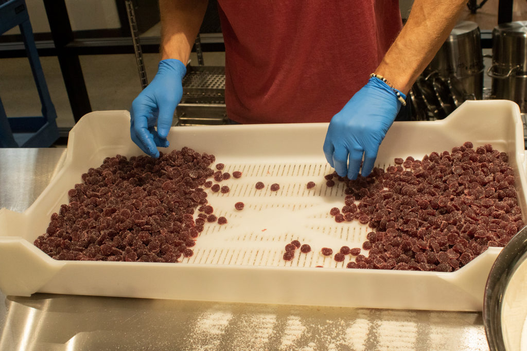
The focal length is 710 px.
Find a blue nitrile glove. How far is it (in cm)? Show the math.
Pixel: (360, 128)
Edge pixels: (337, 173), (386, 84)
Apparent span = √((386 - 337)² + (173 - 84)²) = 102 px
True span ≈ 15.9 cm
Depth = focal length × true span / apparent span = 710 × 15.9 / 102 = 110.7 cm
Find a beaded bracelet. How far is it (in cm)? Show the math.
Pixel: (391, 87)
Edge pixels: (371, 73), (405, 103)
Apparent span = √((405 - 371)² + (103 - 73)²) = 45 px
True span ≈ 7.2 cm
Depth = focal length × true span / apparent span = 710 × 7.2 / 45 = 113.6 cm
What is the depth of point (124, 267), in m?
0.992
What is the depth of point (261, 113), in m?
1.338
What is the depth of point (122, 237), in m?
1.117
